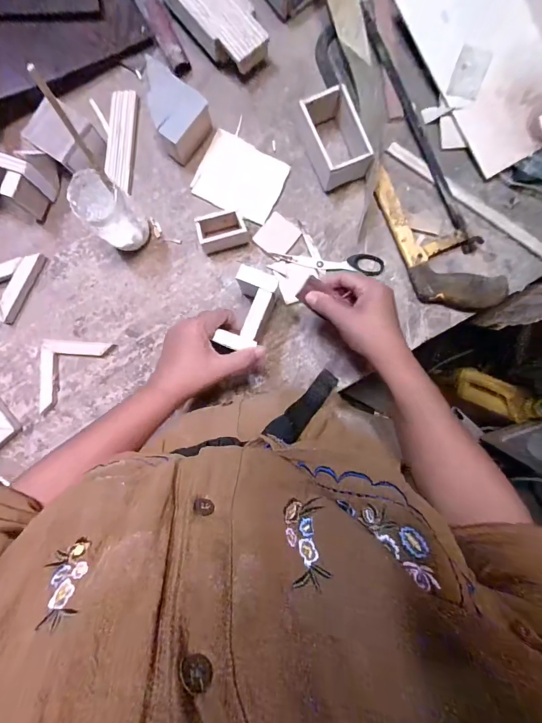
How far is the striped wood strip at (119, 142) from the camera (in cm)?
48.9
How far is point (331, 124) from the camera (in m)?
0.440
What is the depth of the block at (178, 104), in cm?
46.9
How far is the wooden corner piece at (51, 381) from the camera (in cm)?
48.8
